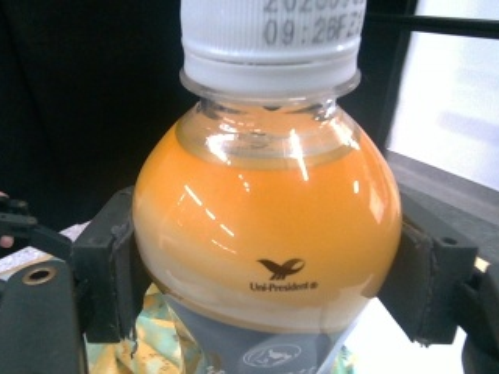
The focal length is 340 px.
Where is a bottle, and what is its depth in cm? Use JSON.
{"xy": [264, 226], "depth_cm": 6.2}
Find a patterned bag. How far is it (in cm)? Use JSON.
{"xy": [155, 340], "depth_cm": 28.1}
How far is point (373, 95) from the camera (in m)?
1.24
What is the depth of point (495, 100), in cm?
136.1
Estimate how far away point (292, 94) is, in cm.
6.0
